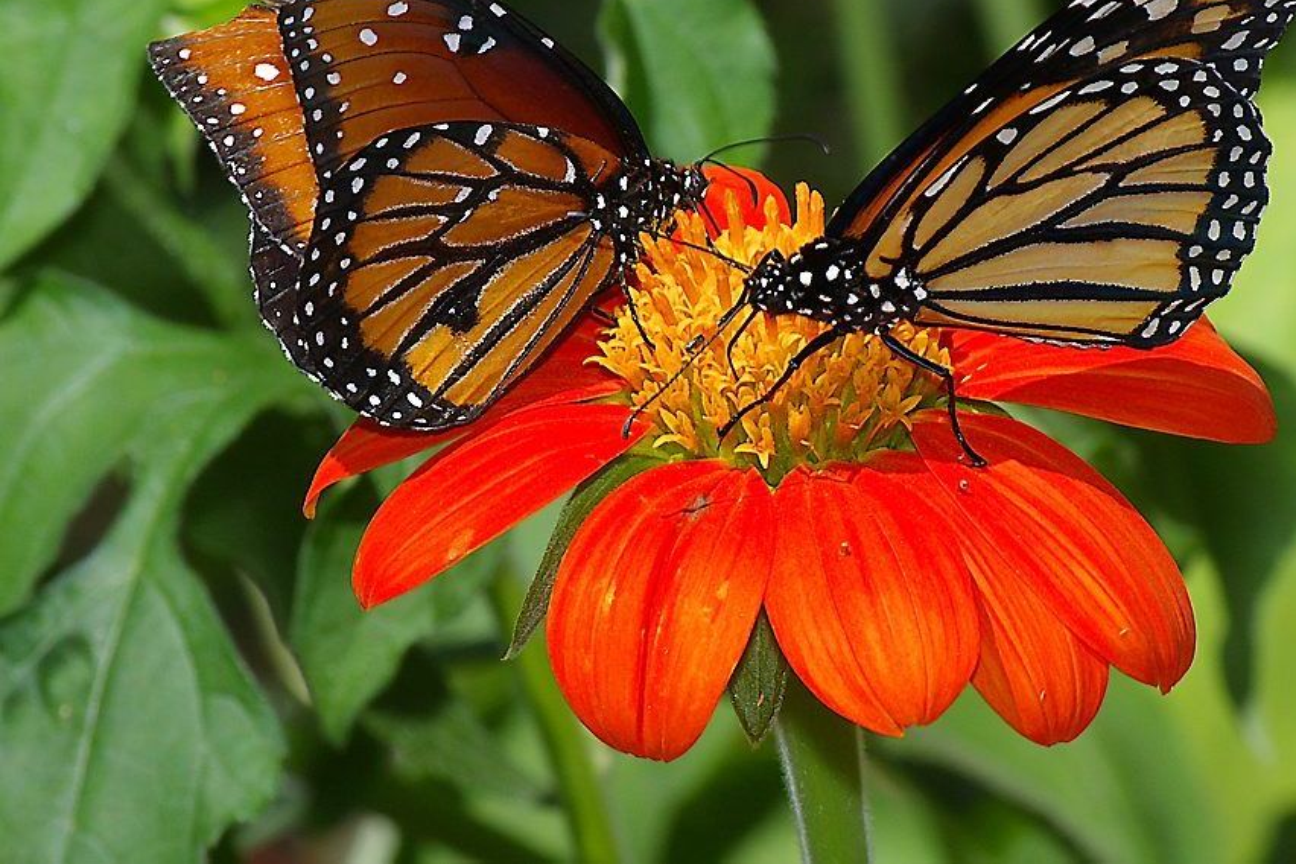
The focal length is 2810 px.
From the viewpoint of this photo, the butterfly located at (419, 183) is 24.7 centimeters away.
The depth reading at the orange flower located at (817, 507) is 22.3 centimeters.
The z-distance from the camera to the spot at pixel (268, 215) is 24.6 centimeters.
